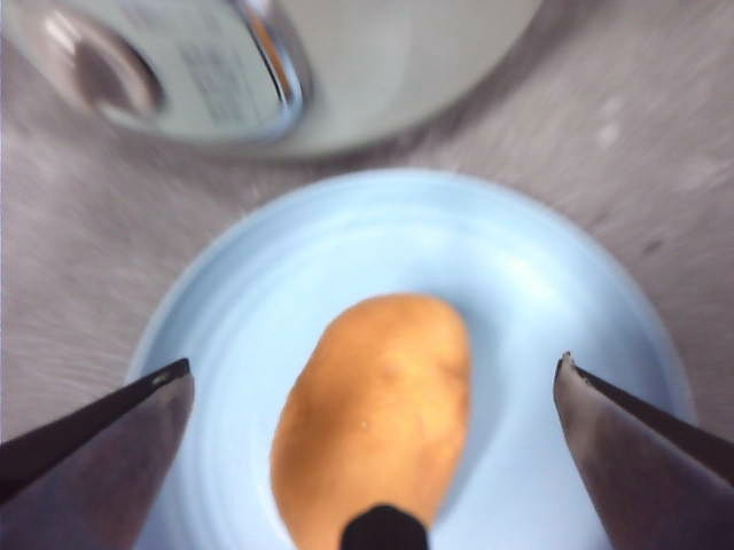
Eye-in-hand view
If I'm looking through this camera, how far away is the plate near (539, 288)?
Roughly 21.2 centimeters
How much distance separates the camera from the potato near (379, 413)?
Roughly 15.1 centimeters
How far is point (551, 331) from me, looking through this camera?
Roughly 20.8 centimeters
